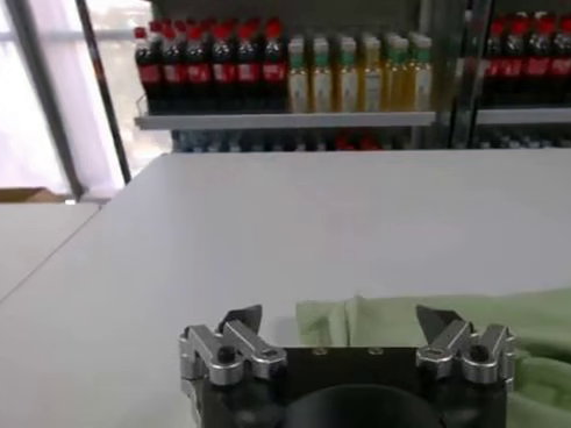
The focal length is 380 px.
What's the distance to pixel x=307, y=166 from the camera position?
It's 0.605 metres away.

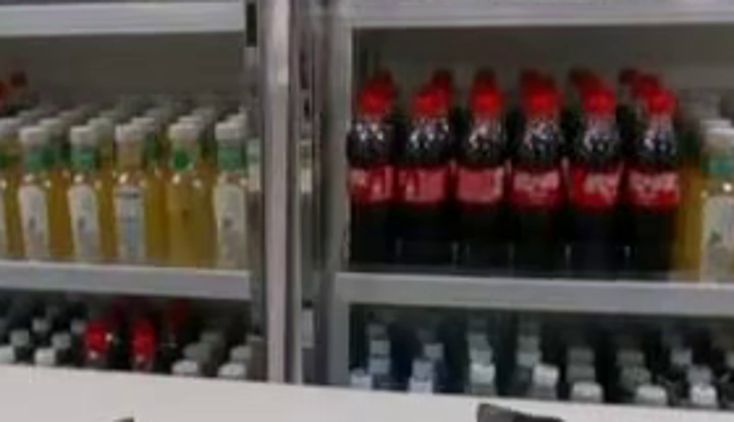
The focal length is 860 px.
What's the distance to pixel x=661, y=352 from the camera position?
It's 1.294 metres away.

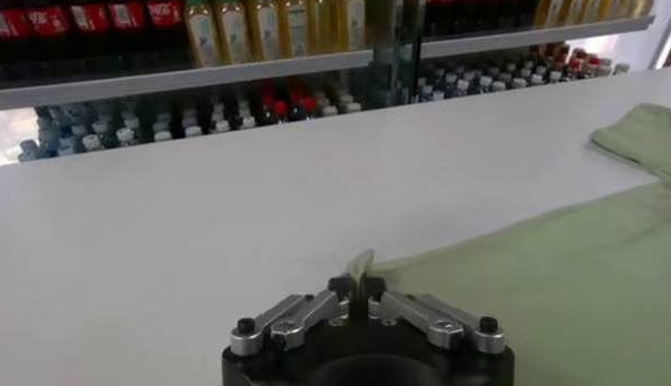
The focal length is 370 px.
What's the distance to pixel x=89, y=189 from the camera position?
It's 0.403 metres away.

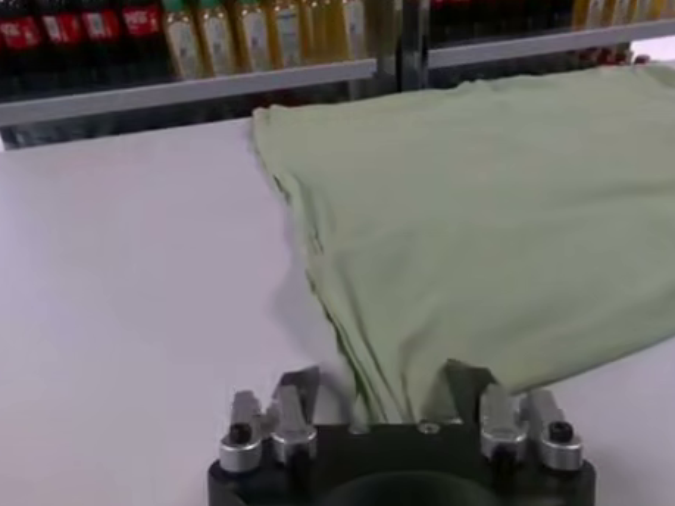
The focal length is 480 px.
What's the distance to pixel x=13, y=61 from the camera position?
It's 0.941 metres away.

